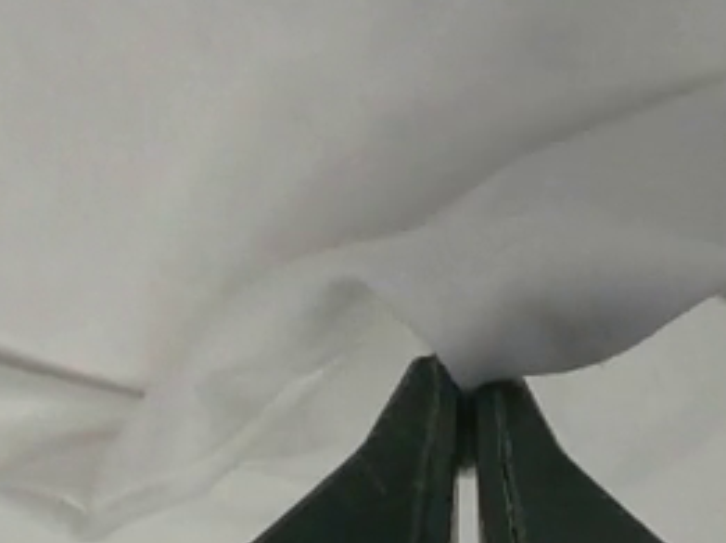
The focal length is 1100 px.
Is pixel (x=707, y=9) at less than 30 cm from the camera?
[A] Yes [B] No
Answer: A
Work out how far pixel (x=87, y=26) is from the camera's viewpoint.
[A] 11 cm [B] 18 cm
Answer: B
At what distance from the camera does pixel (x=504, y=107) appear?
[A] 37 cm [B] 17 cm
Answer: B
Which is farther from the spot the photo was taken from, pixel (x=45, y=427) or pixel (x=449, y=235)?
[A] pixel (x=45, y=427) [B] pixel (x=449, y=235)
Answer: A
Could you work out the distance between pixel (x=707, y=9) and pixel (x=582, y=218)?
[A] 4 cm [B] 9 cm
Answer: A
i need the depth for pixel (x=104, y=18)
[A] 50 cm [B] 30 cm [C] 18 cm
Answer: C
